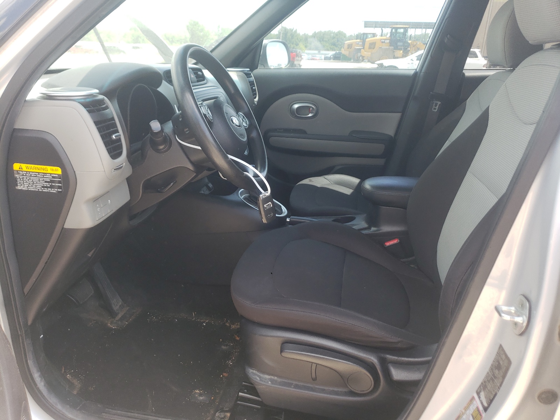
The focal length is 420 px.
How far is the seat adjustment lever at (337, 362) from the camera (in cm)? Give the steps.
Endpoints: (283, 343), (373, 387)
Actual size ≈ 20.7 cm
Size in the image = √((373 - 283)² + (387 - 343)²) = 100 px
Distance = focal length × actual size / size in the image = 420 × 20.7 / 100 = 86.9 cm
